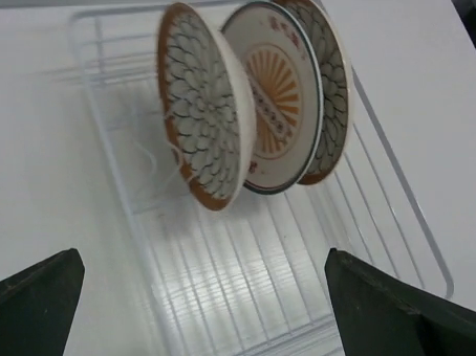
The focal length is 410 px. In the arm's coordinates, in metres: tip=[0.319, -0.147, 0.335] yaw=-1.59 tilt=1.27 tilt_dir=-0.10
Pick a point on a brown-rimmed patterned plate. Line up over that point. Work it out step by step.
Brown-rimmed patterned plate: pixel (201, 108)
Going straight down, the gripper lands at: (134, 337)
Error right in the image ≈ 0.044 m
Error up in the image ≈ 0.218 m
Image right, in the arm's axes = (cos(yaw), sin(yaw)) = (cos(-1.59), sin(-1.59)) = (-0.019, -1.000)
Image up, in the arm's axes = (-sin(yaw), cos(yaw)) = (1.000, -0.019)
Move = error right * image right + error up * image up = 0.044 * (-0.019, -1.000) + 0.218 * (1.000, -0.019) = (0.217, -0.048) m
Goal = tip + move = (0.319, -0.147) + (0.217, -0.048) = (0.536, -0.195) m
Length of the move = sqrt(0.217^2 + (-0.048)^2) = 0.222 m
Lined up before the move (within 0.02 m)? 0.222 >= 0.02, so no
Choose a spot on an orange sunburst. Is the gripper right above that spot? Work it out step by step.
Orange sunburst: pixel (276, 78)
Going straight down, the gripper lands at: (134, 337)
Error right in the image ≈ 0.117 m
Error up in the image ≈ 0.251 m
Image right, in the arm's axes = (cos(yaw), sin(yaw)) = (cos(-1.59), sin(-1.59)) = (-0.019, -1.000)
Image up, in the arm's axes = (-sin(yaw), cos(yaw)) = (1.000, -0.019)
Move = error right * image right + error up * image up = 0.117 * (-0.019, -1.000) + 0.251 * (1.000, -0.019) = (0.249, -0.122) m
Goal = tip + move = (0.319, -0.147) + (0.249, -0.122) = (0.568, -0.269) m
Length of the move = sqrt(0.249^2 + (-0.122)^2) = 0.277 m
Lined up (within 0.02 m)? 0.277 >= 0.02, so no
